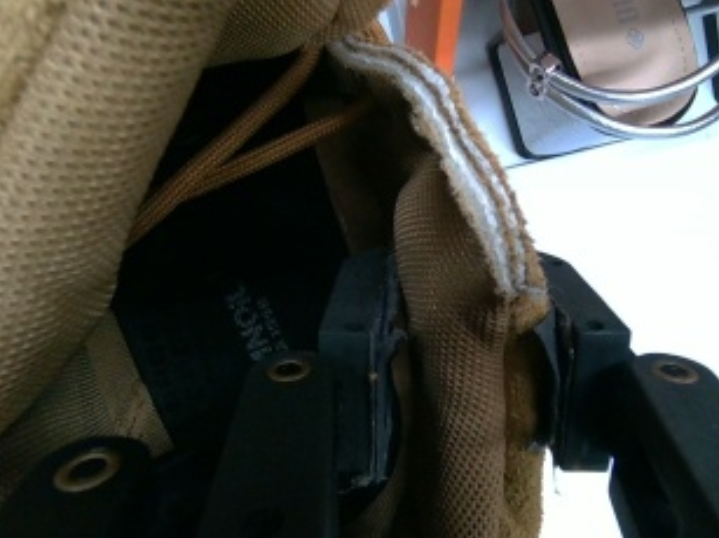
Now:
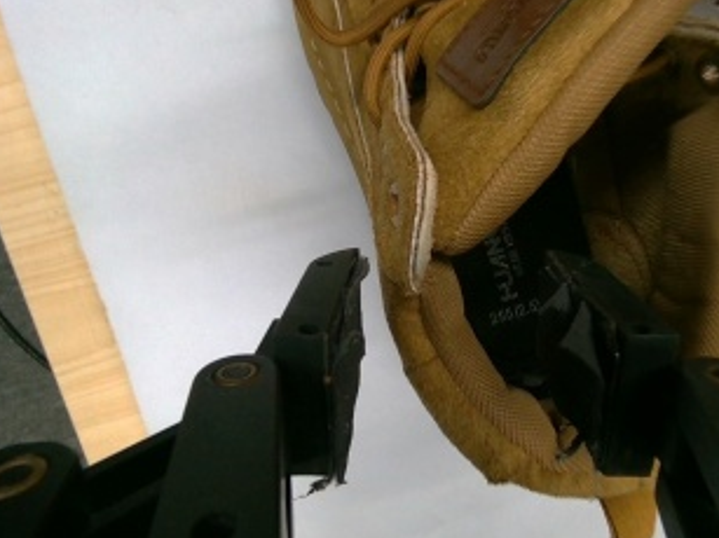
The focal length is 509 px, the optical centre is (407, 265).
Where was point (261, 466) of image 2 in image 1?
on the gripper
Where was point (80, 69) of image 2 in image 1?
out of view
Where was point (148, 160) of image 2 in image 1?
out of view
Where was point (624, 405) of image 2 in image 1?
on the gripper
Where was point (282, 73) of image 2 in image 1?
hidden
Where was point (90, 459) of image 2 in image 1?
out of view
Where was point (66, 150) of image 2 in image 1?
out of view
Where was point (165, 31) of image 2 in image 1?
out of view
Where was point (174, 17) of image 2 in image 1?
out of view
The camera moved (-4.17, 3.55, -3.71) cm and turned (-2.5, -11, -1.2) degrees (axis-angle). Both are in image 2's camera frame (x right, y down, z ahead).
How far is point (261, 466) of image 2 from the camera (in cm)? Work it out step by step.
Same point in image 1: it moves with the camera, so can't triangulate
Depth by eye ≈ 5.5 cm
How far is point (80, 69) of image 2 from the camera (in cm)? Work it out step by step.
Same point in image 1: out of view, so can't triangulate
Depth by eye ≈ 23.4 cm
